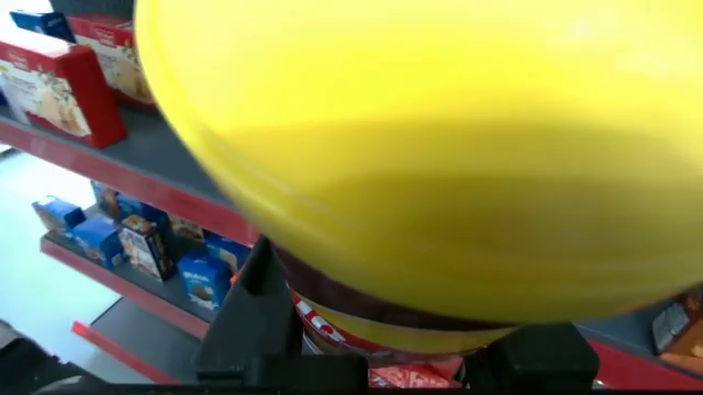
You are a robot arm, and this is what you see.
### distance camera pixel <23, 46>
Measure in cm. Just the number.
54.0

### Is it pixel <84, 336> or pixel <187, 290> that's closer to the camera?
pixel <187, 290>

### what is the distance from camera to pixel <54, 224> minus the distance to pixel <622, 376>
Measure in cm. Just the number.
62.1

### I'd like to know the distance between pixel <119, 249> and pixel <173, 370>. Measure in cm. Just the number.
40.6

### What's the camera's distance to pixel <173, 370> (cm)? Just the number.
105.3

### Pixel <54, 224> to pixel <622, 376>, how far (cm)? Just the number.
120.6

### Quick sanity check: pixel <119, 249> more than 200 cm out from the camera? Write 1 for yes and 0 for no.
0

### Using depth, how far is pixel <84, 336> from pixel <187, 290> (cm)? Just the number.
57.5

